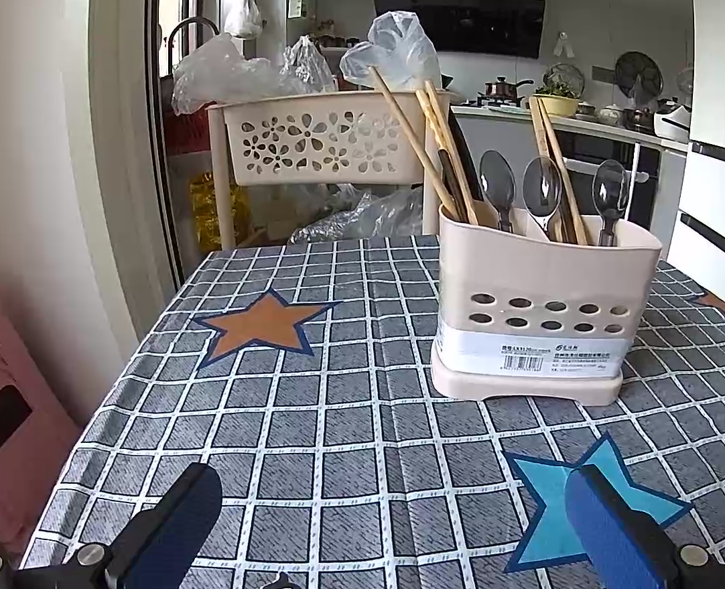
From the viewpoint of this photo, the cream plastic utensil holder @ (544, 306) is 252 millimetres away.
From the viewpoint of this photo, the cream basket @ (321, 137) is 615 millimetres away.
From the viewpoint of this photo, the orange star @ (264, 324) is 410 millimetres away.
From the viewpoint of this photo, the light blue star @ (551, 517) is 191 millimetres away.
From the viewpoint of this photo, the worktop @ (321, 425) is 277 millimetres away.
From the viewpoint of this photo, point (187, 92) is 520 millimetres away.
